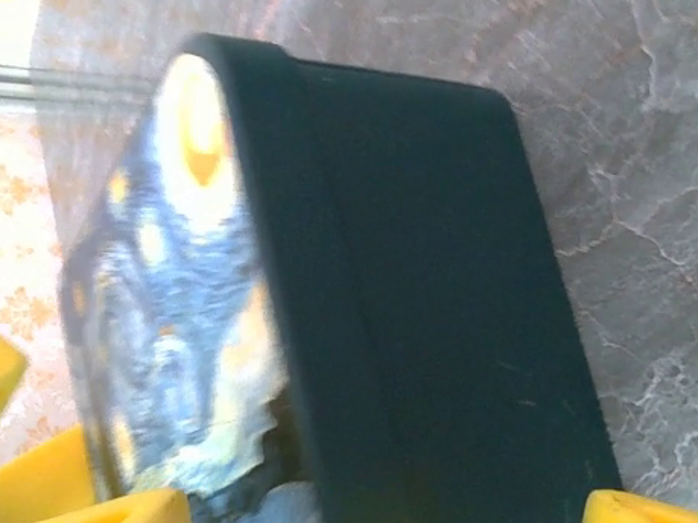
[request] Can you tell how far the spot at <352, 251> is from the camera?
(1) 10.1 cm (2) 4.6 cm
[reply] 1
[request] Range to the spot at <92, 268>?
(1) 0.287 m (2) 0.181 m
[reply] 2
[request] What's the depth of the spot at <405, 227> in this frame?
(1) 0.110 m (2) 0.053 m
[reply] 1
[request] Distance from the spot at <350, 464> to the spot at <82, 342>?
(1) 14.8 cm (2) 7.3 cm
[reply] 1
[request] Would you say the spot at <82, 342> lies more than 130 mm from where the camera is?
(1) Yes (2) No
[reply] 1
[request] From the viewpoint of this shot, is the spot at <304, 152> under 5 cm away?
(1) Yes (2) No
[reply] 2
